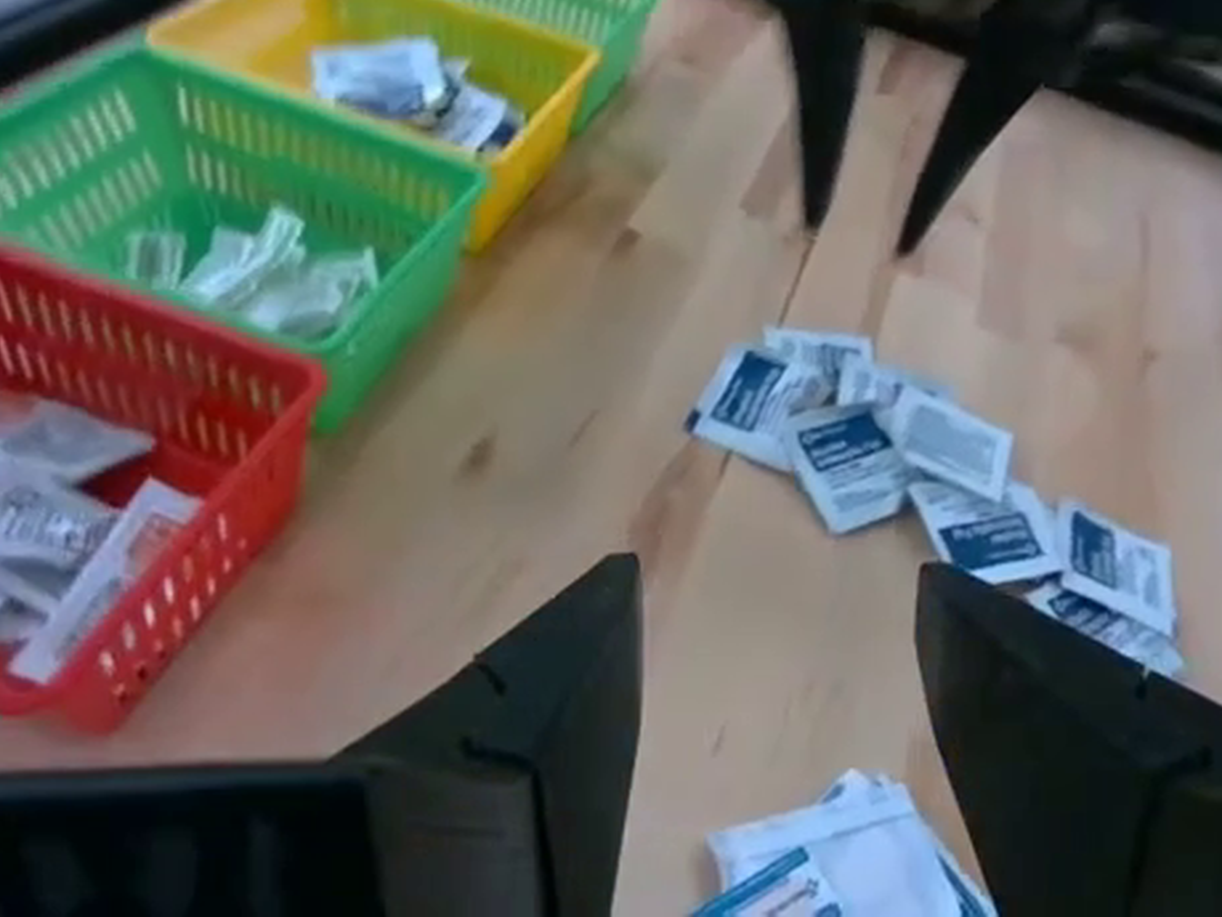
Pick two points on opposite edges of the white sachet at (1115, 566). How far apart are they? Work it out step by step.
True span ≈ 4.8 cm
Endpoints: (1059, 540), (1172, 592)
Span in the image = √((1172 - 1059)² + (592 - 540)²) = 124 px
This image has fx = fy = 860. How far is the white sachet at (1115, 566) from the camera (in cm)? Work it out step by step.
Depth = focal length × true span / span in the image = 860 × 4.8 / 124 = 33.3 cm
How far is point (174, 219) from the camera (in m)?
0.354
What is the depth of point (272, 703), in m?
0.240
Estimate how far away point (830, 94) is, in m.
0.275
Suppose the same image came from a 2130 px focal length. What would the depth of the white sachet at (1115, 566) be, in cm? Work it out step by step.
Depth = focal length × true span / span in the image = 2130 × 4.8 / 124 = 82.5 cm
